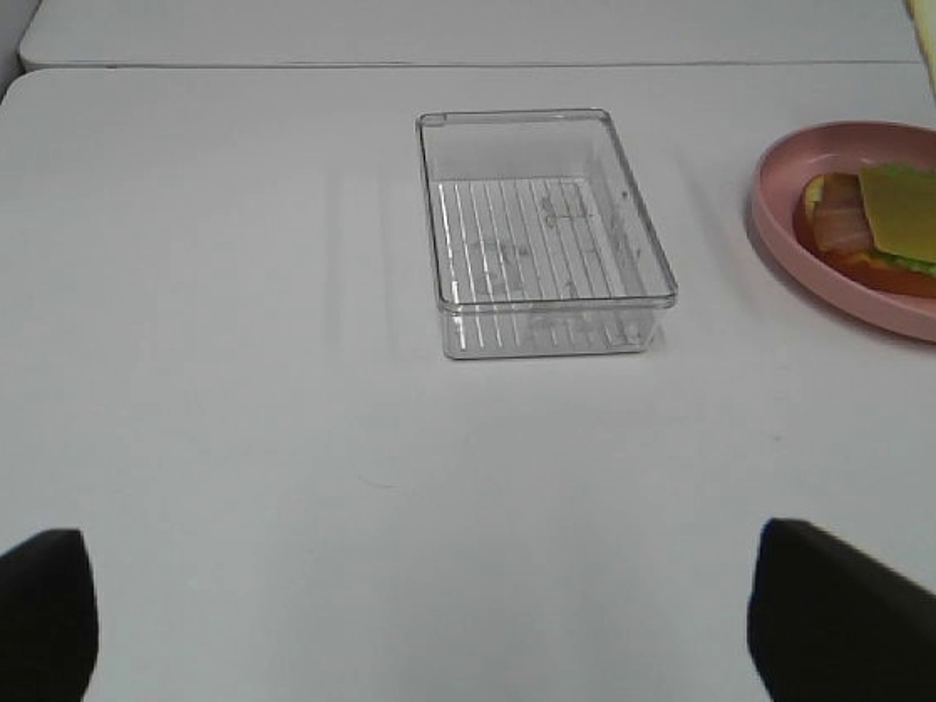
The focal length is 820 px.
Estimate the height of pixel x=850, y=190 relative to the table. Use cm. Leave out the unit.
2.9

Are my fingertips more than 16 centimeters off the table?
Yes

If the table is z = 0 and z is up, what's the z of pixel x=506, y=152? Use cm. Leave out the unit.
2.0

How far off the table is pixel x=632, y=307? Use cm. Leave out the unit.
3.9

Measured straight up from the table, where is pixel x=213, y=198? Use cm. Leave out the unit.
0.0

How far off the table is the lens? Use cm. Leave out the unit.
35.7

